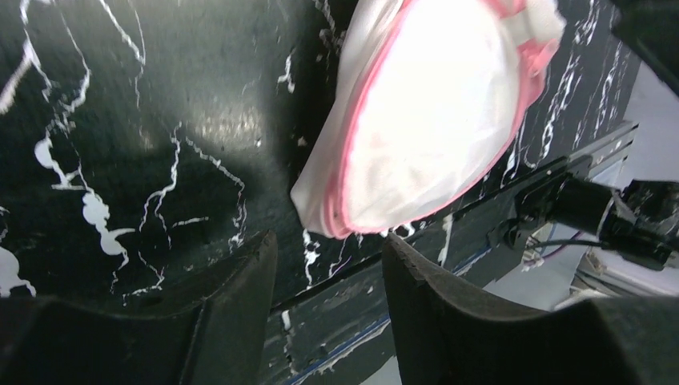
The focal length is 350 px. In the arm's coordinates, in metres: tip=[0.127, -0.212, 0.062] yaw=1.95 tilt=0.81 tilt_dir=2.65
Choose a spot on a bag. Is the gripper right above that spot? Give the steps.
Bag: pixel (444, 59)
Where the gripper would land: (271, 202)
Error right in the image ≈ 0.074 m
Error up in the image ≈ 0.070 m
Image right, in the arm's axes = (cos(yaw), sin(yaw)) = (cos(1.95), sin(1.95)) = (-0.370, 0.929)
Image up, in the arm's axes = (-sin(yaw), cos(yaw)) = (-0.929, -0.370)
Move = error right · image right + error up · image up = 0.074 · (-0.370, 0.929) + 0.070 · (-0.929, -0.370) = (-0.092, 0.043) m
Target = tip + move = (0.127, -0.212) + (-0.092, 0.043) = (0.035, -0.169) m
Length of the move = √((-0.092)² + 0.043²) = 0.102 m
Lined up (within 0.02 m)? 0.102 ≥ 0.02, so no
